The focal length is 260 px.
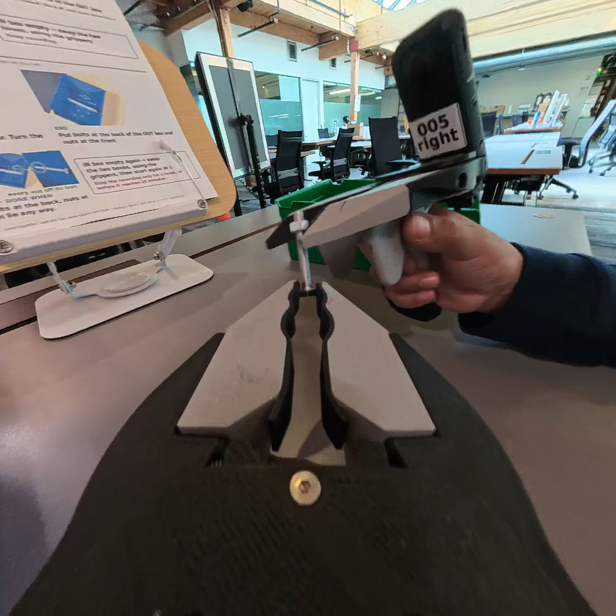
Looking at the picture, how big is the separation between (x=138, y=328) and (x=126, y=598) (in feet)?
1.10

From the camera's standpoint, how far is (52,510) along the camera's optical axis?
161 millimetres

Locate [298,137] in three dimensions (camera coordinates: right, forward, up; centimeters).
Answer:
(-10.5, 287.7, 189.5)

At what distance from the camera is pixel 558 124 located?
4.18 m

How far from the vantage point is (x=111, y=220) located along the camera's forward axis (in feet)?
0.90

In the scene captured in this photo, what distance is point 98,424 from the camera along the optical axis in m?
0.21

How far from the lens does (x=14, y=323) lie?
34.8 cm

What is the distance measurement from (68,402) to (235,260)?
0.31 meters

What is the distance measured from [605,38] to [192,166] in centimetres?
828.3

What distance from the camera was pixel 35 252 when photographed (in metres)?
0.24

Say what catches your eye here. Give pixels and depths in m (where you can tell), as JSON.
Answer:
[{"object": "silver nut", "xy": [297, 227], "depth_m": 0.135}, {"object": "stand", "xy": [186, 281], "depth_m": 0.412}, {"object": "silver bolt", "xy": [302, 256], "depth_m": 0.135}, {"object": "green bin", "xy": [300, 196]}, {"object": "grey table", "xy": [500, 433]}]

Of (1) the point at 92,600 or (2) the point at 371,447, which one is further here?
(2) the point at 371,447

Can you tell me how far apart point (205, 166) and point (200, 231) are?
311mm

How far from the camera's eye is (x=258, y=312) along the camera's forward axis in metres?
0.11

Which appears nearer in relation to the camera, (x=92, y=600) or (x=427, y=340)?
(x=92, y=600)

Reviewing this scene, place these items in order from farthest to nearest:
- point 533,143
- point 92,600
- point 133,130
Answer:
point 533,143
point 133,130
point 92,600

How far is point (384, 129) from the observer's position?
216.7 centimetres

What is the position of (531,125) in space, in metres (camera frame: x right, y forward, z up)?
(3.720, 4.302, 3.036)
